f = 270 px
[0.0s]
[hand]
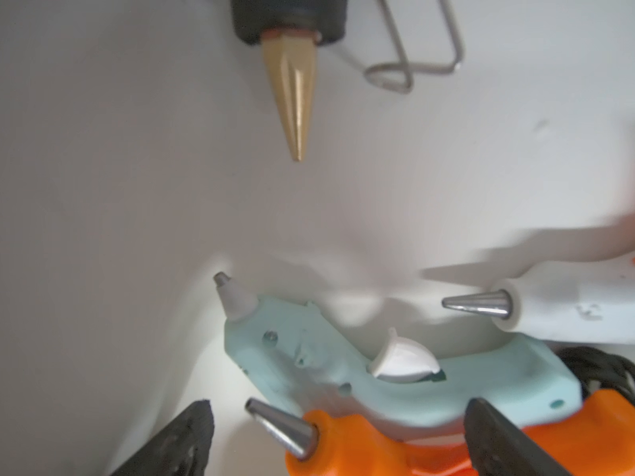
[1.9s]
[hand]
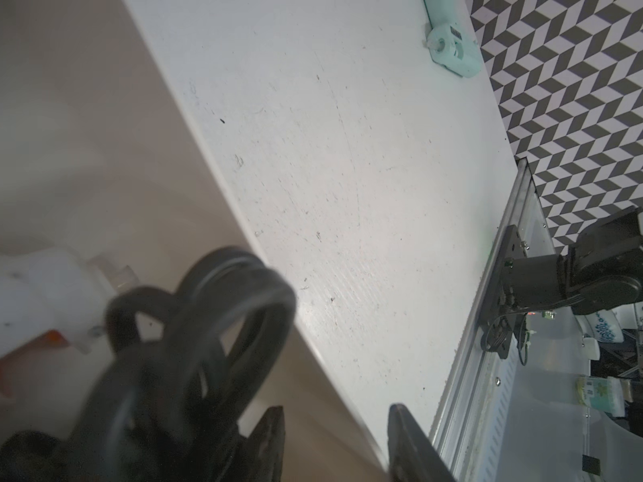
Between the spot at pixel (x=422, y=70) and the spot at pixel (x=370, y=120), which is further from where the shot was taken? Out of the spot at pixel (x=370, y=120) and the spot at pixel (x=422, y=70), the one further from the camera is the spot at pixel (x=422, y=70).
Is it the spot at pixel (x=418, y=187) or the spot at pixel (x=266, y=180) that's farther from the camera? Of the spot at pixel (x=418, y=187) and the spot at pixel (x=266, y=180), the more distant from the viewpoint is the spot at pixel (x=418, y=187).
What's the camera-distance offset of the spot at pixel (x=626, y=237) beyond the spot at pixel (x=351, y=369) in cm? Subtracting the depth of the spot at pixel (x=351, y=369) from that of the spot at pixel (x=626, y=237) gives 7.1 cm.
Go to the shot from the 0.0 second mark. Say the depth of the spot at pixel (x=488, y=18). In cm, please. Looking through the camera, the spot at pixel (x=488, y=18) is about 7.7 cm away.
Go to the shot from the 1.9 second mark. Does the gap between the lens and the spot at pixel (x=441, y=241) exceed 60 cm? No.
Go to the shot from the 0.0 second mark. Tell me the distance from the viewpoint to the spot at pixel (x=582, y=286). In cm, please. The range from the camera to the spot at pixel (x=582, y=286) is 10.2 cm.
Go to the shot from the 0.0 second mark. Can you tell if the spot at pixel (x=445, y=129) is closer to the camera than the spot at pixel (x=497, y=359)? Yes.
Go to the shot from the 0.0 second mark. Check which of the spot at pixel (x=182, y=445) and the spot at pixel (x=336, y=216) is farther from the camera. Looking at the spot at pixel (x=182, y=445) and the spot at pixel (x=336, y=216), the one further back is the spot at pixel (x=336, y=216).
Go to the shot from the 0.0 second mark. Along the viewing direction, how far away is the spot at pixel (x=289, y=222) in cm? From the lens, the spot at pixel (x=289, y=222) is about 10.5 cm away.
